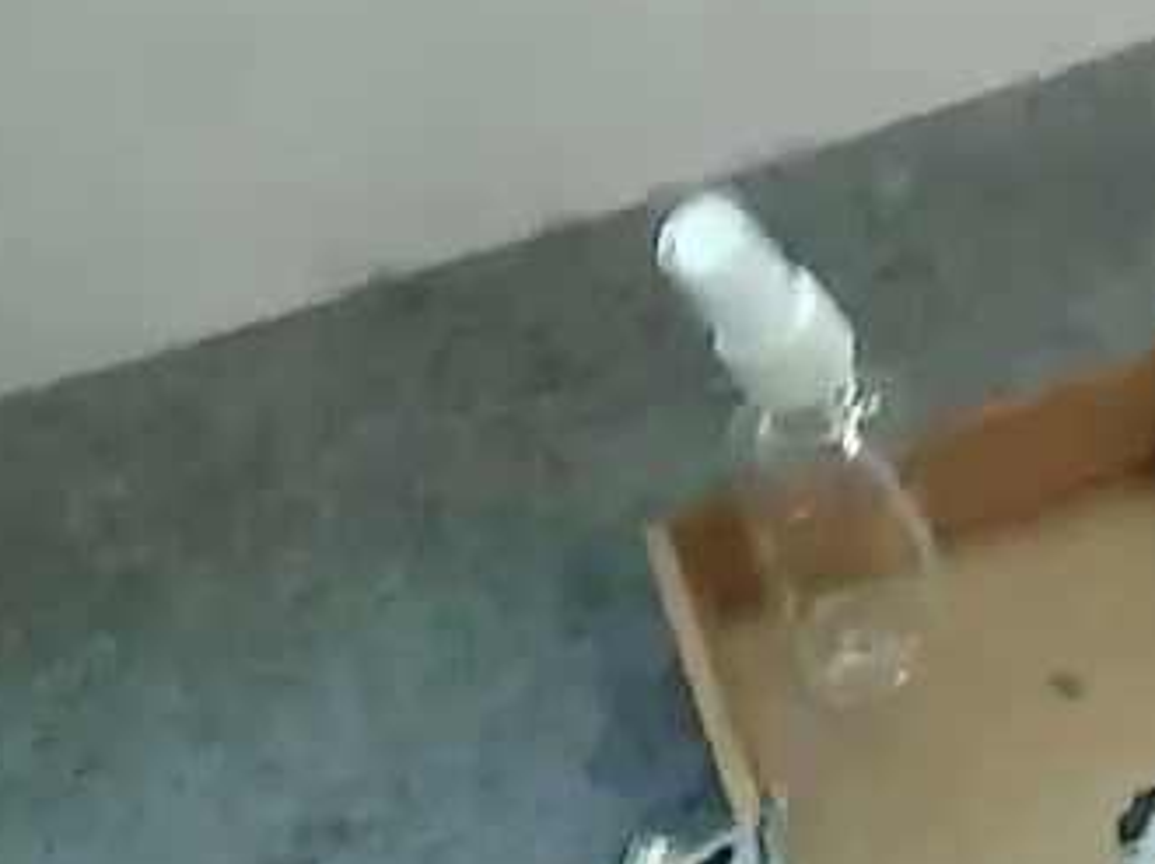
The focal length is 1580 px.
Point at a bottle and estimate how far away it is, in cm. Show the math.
Position in the image: (841, 540)
Edges: (747, 462), (877, 418)
Size in pixels = √((877 - 747)² + (462 - 418)²) = 137 px
Real size ≈ 2.8 cm
Distance = focal length × real size / size in pixels = 1580 × 2.8 / 137 = 32.3 cm
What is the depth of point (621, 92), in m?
0.482
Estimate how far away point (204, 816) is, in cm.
39.6
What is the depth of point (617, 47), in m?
0.471
